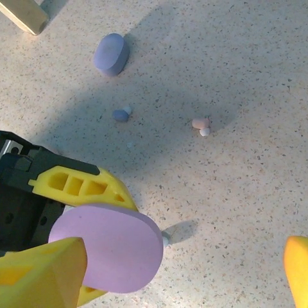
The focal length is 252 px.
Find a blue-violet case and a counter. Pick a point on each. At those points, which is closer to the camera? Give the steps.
Blue-violet case: at (110, 54), depth ≈ 34.8 cm
Counter: at (282, 96), depth ≈ 30.7 cm
Depths: 30.7 < 34.8
Closer: counter
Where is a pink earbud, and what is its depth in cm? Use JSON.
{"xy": [199, 123], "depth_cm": 30.9}
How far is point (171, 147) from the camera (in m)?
0.324
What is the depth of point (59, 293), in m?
0.075
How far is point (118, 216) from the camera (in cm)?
13.2
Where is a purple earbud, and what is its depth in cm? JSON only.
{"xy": [121, 115], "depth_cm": 33.8}
